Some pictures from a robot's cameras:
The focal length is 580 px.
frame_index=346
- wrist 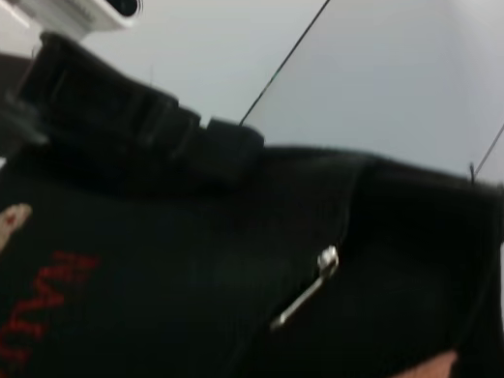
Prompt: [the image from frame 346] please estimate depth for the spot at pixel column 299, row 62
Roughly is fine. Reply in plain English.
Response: The camera is separated from the spot at pixel column 299, row 62 by 871 millimetres.

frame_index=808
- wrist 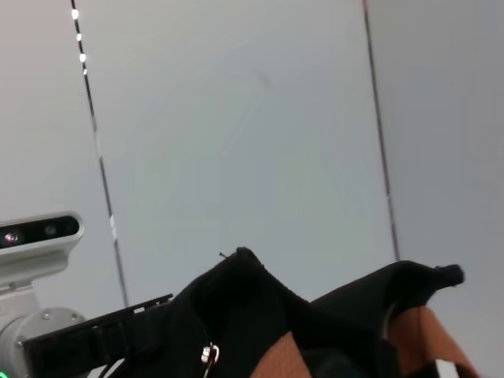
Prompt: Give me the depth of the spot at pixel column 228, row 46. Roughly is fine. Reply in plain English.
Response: Seen from the camera, the spot at pixel column 228, row 46 lies at a depth of 783 millimetres.

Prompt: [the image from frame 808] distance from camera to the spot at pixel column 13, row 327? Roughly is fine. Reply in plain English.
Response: The camera is separated from the spot at pixel column 13, row 327 by 332 millimetres.

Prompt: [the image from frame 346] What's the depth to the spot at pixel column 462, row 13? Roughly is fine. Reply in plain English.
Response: In camera coordinates, the spot at pixel column 462, row 13 has a depth of 782 millimetres.

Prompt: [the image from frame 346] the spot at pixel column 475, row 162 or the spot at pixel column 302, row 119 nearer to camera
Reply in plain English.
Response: Of the two, the spot at pixel column 475, row 162 and the spot at pixel column 302, row 119, the one nearest the camera is the spot at pixel column 475, row 162.

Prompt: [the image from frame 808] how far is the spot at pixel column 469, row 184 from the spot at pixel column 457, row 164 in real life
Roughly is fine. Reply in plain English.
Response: The spot at pixel column 457, row 164 and the spot at pixel column 469, row 184 sit about 29 millimetres from each other.

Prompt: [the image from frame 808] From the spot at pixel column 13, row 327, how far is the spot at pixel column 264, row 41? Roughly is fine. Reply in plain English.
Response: The spot at pixel column 264, row 41 lies at a distance from the spot at pixel column 13, row 327 of about 556 millimetres.

